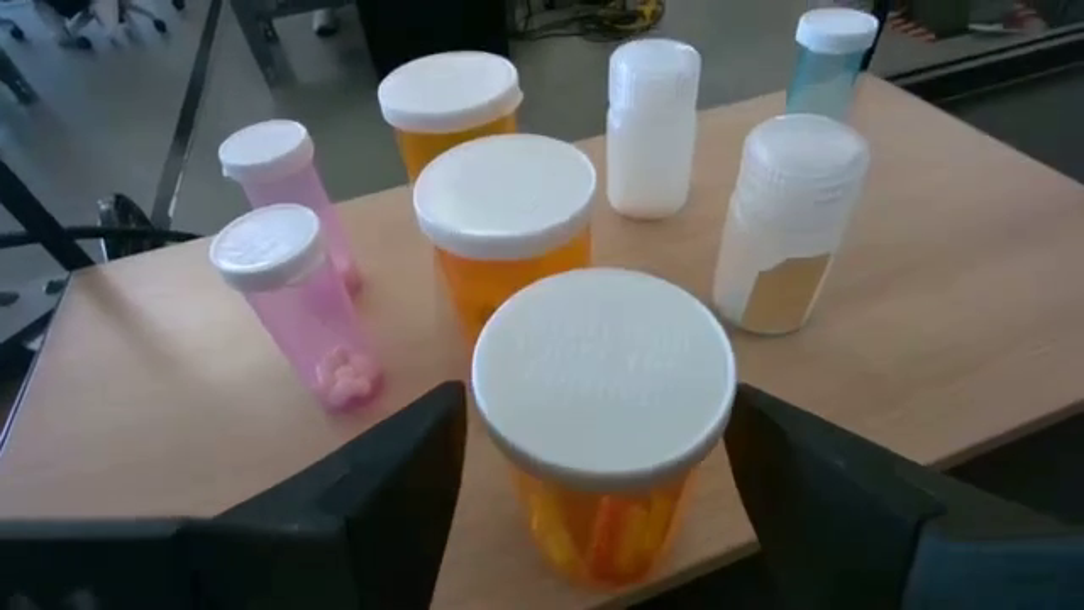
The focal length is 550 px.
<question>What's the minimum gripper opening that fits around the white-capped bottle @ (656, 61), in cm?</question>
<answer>3.2</answer>
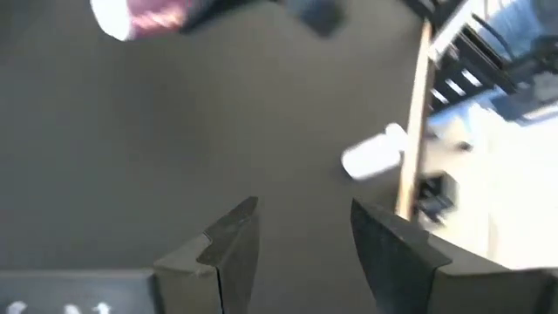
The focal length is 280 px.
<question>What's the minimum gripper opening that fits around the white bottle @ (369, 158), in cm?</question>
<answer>4.1</answer>
